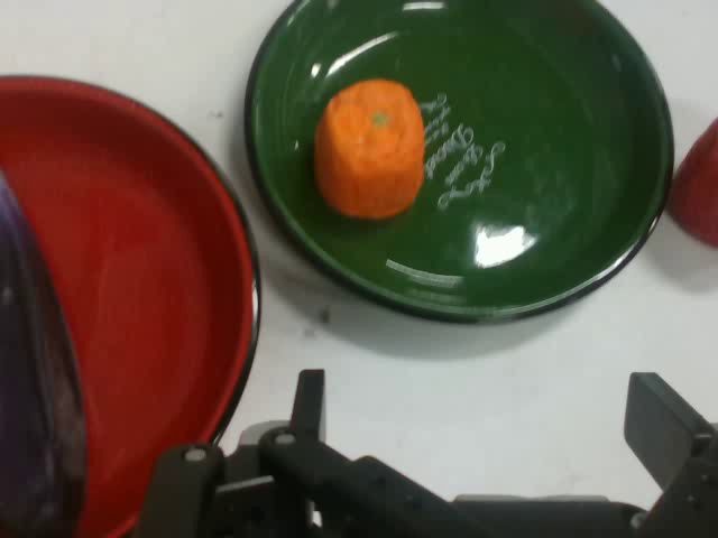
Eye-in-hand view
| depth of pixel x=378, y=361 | 33.9 cm |
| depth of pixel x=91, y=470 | 31.2 cm |
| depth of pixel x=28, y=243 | 32.2 cm |
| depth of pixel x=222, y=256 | 32.9 cm |
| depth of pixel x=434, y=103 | 39.0 cm |
